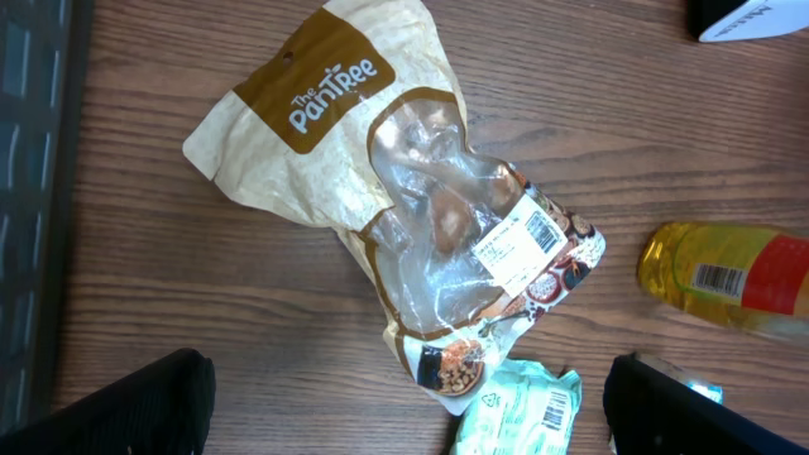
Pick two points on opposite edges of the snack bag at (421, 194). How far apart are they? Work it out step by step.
True size ~ 21.1 cm
Edges: (277, 54), (543, 314)
Size in the image = sqrt((543 - 277)**2 + (314 - 54)**2) = 372 px
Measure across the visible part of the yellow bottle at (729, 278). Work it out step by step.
True size ~ 6.1 cm
Edges: (718, 324), (743, 225)
Size in the image = sqrt((743 - 718)**2 + (324 - 225)**2) = 102 px
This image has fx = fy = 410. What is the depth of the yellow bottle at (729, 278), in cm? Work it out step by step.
Depth = focal length * true size / size in the image = 410 * 6.1 / 102 = 24.5 cm
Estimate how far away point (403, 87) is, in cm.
21.6
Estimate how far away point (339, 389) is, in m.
0.261
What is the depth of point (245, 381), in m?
0.250
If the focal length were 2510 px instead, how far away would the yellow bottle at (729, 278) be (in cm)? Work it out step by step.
Depth = focal length * true size / size in the image = 2510 * 6.1 / 102 = 150.1 cm
